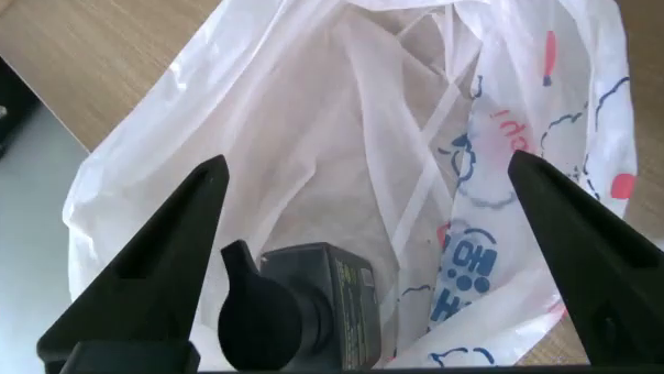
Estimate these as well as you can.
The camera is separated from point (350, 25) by 26.6 cm.
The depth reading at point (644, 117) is 21.7 cm.
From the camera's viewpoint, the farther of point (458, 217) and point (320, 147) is point (320, 147).
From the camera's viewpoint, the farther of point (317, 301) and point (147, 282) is point (317, 301).
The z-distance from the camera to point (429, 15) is 25.9 cm.
